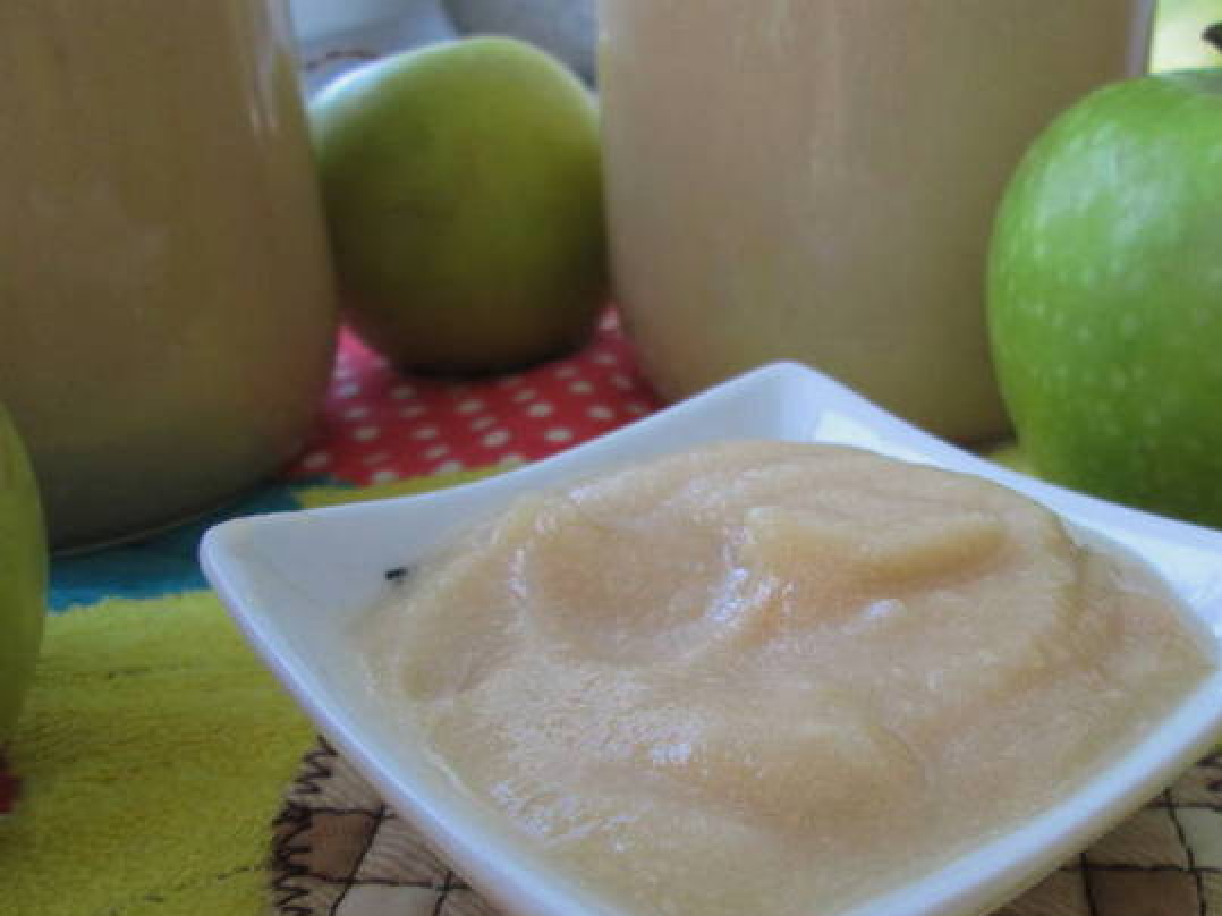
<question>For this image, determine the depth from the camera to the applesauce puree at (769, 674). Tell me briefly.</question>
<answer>The applesauce puree at (769, 674) sits 10.3 inches from the camera.</answer>
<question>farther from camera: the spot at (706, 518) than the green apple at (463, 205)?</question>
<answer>No.</answer>
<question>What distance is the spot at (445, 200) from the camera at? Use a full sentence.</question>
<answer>Judging by eye, the spot at (445, 200) is 16.6 inches from the camera.</answer>
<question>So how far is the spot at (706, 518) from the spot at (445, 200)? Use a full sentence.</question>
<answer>The direct distance between the spot at (706, 518) and the spot at (445, 200) works out to 6.2 inches.</answer>
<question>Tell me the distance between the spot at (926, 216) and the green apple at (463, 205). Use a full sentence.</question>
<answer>Measured point to point, the spot at (926, 216) and the green apple at (463, 205) are 3.9 inches apart.</answer>
